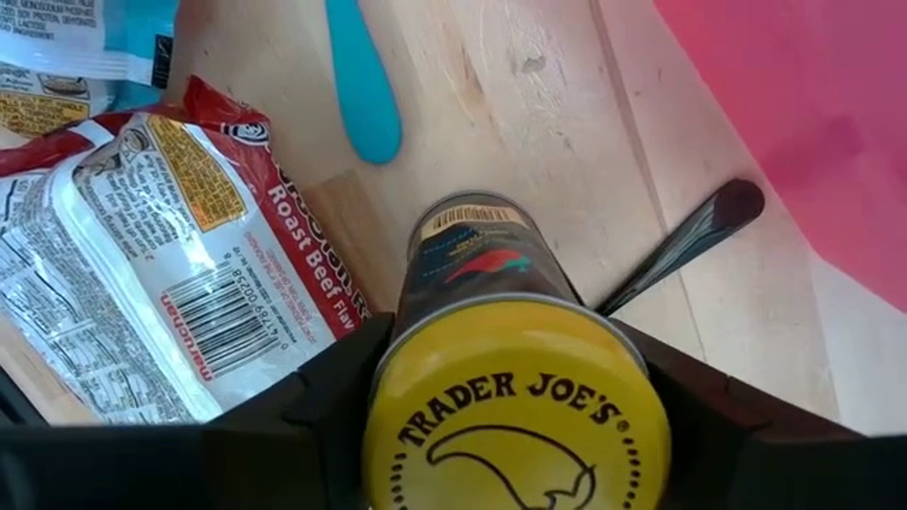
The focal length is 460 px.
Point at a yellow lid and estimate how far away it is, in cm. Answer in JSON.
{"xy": [517, 422], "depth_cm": 6.7}
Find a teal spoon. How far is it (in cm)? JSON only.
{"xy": [370, 112], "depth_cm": 15.3}
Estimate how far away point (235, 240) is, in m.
0.13
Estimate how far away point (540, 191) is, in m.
0.17
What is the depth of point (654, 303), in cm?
17.6
